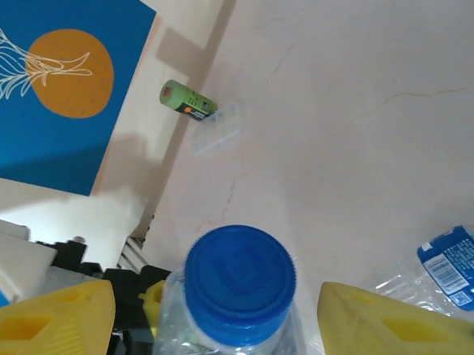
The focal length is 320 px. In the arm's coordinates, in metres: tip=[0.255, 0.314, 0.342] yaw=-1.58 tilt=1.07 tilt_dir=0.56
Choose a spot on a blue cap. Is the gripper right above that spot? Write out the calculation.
Blue cap: pixel (239, 282)
Going straight down, the gripper lands at: (451, 303)
Error right in the image ≈ 0.018 m, after correcting for the viewing angle (in raw pixels, the point is left of the landing spot)
Error up in the image ≈ 0.002 m
Image right, in the arm's axes = (cos(yaw), sin(yaw)) = (cos(-1.58), sin(-1.58)) = (-0.009, -1.000)
Image up, in the arm's axes = (-sin(yaw), cos(yaw)) = (1.000, -0.009)
Move = error right · image right + error up · image up = 0.018 · (-0.009, -1.000) + 0.002 · (1.000, -0.009) = (0.002, -0.018) m
Goal = tip + move = (0.255, 0.314) + (0.002, -0.018) = (0.257, 0.296) m
Distance to move = √(0.002² + (-0.018)²) = 0.018 m
Lined up (within 0.02 m)? 0.018 < 0.02, so yes
